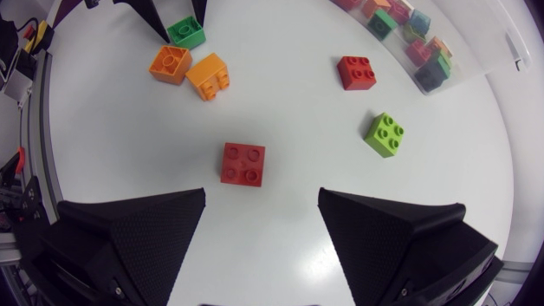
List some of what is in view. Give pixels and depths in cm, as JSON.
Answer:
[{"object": "lime green brick", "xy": [385, 134], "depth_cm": 16.3}, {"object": "container", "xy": [411, 40], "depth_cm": 16.2}, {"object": "red brick", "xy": [243, 163], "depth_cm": 14.8}]

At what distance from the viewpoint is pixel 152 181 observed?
156 millimetres

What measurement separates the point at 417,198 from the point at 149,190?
0.283m

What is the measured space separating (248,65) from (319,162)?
0.117m

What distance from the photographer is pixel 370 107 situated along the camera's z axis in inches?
7.41

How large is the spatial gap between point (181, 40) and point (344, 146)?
0.652ft

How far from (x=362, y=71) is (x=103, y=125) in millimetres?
284

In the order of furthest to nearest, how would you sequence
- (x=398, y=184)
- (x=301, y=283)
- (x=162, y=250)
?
(x=398, y=184), (x=301, y=283), (x=162, y=250)

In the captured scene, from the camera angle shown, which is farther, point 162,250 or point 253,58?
point 253,58

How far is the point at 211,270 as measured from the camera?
150 mm

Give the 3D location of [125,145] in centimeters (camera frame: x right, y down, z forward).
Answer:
(-14.7, -0.6, 15.8)

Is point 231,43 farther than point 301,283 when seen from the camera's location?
Yes

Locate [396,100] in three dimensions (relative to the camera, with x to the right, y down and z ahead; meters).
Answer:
(0.148, -0.060, 0.194)

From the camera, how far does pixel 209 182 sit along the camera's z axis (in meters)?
0.162

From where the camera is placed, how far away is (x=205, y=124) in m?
0.169

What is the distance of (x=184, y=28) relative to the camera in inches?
6.38

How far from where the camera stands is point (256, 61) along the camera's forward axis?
0.602 feet

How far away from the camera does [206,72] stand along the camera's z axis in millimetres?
145
